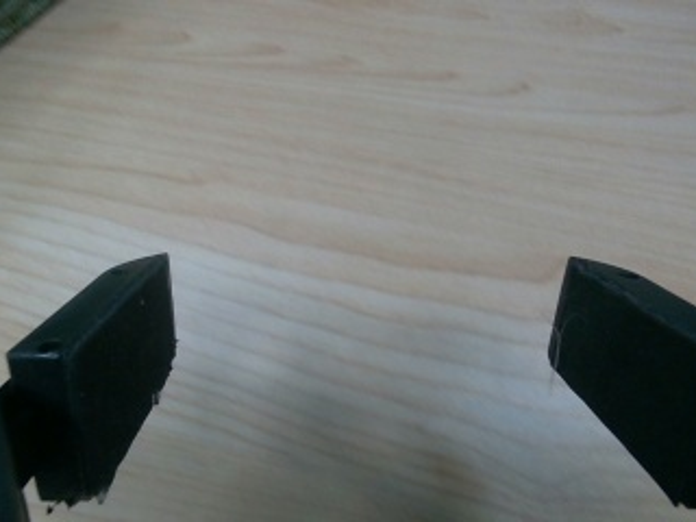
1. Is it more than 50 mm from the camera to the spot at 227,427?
Yes.
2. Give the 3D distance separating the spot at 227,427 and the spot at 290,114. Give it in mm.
133 mm.
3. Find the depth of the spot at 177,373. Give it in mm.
134 mm.
